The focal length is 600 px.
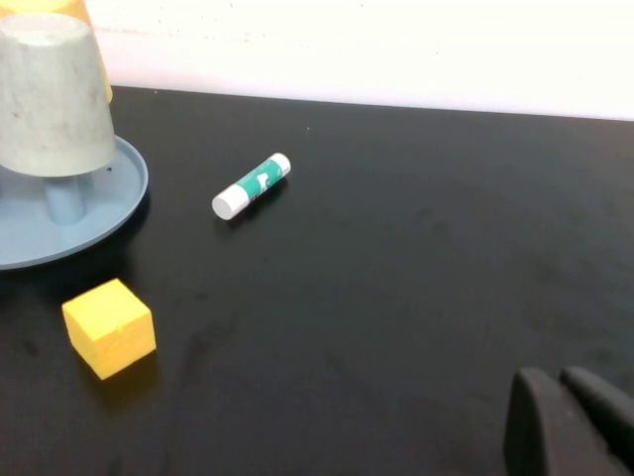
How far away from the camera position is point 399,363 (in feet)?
1.229

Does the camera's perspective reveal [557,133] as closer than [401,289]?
No

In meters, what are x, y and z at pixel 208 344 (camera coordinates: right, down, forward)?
(-0.063, 0.062, 0.372)

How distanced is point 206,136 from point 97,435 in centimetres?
32.0

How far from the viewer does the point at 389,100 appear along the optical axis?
66.2 cm

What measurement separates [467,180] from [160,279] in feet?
0.948

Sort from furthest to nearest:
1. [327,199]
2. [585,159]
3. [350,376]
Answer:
1. [585,159]
2. [327,199]
3. [350,376]

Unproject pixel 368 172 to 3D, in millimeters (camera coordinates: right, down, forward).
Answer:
(53, -66, 542)

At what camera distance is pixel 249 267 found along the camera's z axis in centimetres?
43.1

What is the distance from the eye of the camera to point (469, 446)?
0.335m

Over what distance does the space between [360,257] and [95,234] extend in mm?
192

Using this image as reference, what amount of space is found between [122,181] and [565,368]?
0.353m

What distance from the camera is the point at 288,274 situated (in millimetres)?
428

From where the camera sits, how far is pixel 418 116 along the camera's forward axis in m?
0.631

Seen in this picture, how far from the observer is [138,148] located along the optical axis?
0.539 meters

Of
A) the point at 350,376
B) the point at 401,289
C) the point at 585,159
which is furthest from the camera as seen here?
the point at 585,159

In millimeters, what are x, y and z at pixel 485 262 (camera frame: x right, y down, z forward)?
(135, 14, 457)

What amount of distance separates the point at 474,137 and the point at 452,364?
0.303 metres

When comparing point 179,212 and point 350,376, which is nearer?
point 350,376

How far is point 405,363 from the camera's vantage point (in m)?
0.375

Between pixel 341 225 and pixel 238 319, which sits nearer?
pixel 238 319

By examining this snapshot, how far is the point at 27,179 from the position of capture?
472 millimetres

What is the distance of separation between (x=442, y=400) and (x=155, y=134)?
1.177 feet
